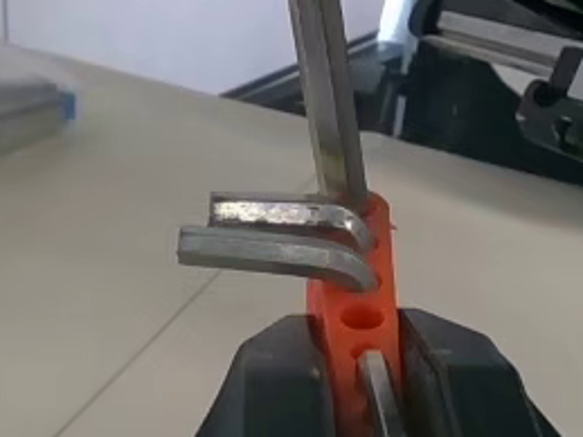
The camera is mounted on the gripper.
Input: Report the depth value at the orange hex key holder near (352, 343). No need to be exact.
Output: 9 cm.
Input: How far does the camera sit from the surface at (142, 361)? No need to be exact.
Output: I'd estimate 43 cm.
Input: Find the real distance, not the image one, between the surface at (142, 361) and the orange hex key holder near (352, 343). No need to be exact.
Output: ~36 cm
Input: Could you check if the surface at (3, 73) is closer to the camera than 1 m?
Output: Yes.
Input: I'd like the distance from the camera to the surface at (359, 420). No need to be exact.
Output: Its depth is about 8 cm.
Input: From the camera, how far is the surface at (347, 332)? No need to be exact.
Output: I'd estimate 9 cm.
